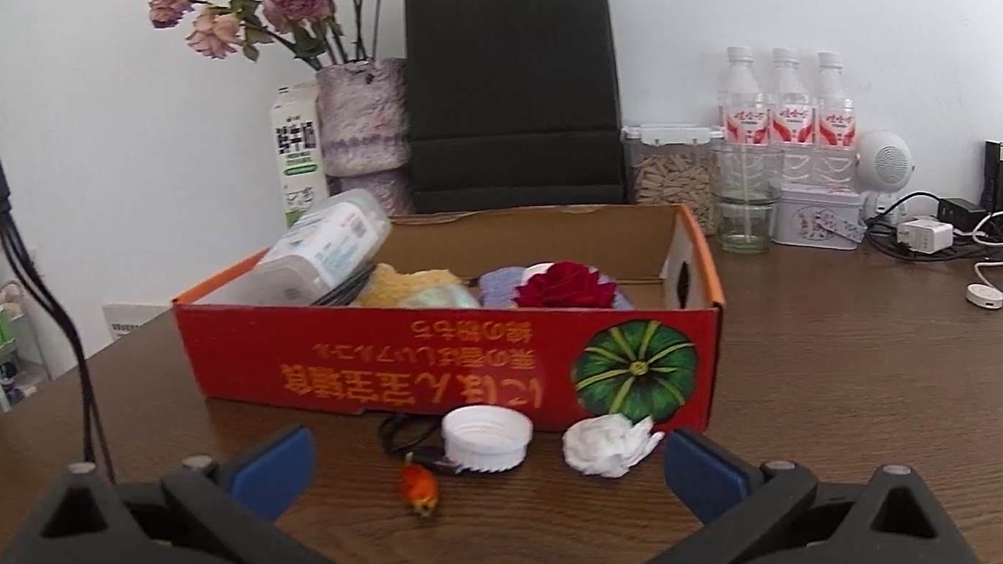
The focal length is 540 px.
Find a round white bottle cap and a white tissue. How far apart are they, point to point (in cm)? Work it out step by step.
Round white bottle cap: at (488, 438), depth: about 23.9 cm
White tissue: at (604, 444), depth: about 23.1 cm
Gap across the image: about 5.2 cm
Depth gap = 23.9 - 23.1 = 0.8 cm
Total distance = sqrt(gap across the image^2 + depth gap^2) = sqrt(5.2^2 + 0.8^2) = 5.3 cm
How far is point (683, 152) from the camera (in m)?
0.56
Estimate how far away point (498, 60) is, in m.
0.58
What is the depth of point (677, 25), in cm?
59.4
